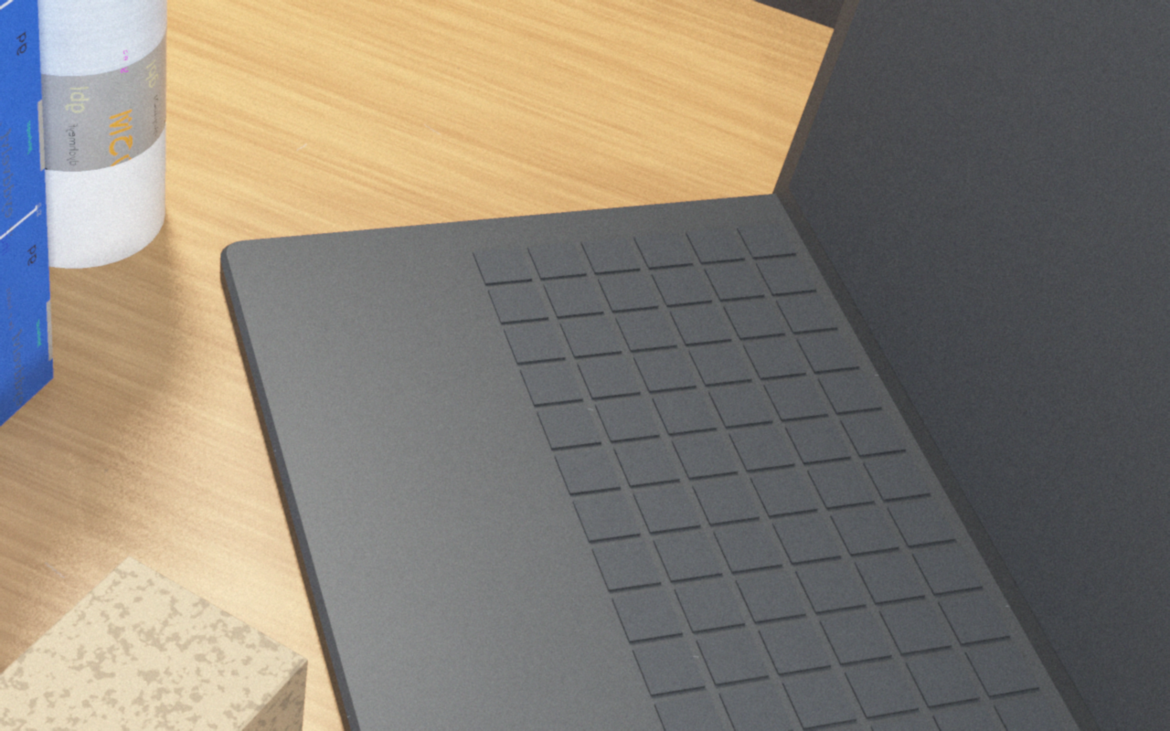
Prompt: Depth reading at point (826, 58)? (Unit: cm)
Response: about 71.2 centimetres

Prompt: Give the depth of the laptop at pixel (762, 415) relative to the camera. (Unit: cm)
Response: about 66.3 centimetres

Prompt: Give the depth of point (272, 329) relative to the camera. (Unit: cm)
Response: about 66.1 centimetres

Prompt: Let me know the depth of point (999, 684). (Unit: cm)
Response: about 59.6 centimetres

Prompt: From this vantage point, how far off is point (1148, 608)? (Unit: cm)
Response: about 55.8 centimetres

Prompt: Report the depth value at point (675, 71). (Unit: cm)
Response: about 81.6 centimetres

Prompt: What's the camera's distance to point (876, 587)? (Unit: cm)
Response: about 61.6 centimetres

